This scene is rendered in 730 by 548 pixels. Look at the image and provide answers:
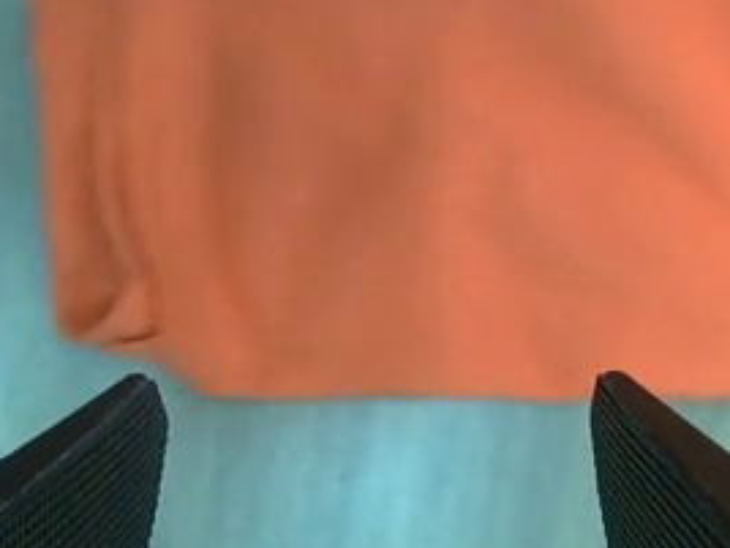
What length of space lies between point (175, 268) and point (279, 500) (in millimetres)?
55

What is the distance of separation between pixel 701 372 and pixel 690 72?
6.8 centimetres

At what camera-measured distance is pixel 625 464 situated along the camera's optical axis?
0.424ft

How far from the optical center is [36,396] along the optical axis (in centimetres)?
22.5

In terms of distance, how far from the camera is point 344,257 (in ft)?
0.755

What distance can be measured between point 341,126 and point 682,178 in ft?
0.254

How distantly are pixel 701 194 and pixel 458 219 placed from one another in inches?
2.22

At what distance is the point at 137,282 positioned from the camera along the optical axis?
0.224m

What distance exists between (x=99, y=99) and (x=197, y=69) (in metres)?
0.020

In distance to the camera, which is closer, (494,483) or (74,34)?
(74,34)

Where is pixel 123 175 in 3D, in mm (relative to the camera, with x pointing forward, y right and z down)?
(221, -49, -20)

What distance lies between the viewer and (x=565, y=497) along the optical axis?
245 mm

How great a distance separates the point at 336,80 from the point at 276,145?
0.018 m

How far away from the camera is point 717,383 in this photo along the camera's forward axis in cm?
24.7

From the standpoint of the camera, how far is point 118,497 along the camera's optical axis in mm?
130

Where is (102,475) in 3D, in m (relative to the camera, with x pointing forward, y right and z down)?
(0.124, -0.030, 0.023)

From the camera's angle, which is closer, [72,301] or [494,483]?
[72,301]

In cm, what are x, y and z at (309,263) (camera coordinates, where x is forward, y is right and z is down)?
(22.9, -1.2, -0.2)

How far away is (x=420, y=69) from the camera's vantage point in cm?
22.7

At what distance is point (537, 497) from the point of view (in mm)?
244

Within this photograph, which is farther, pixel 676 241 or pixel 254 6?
pixel 676 241
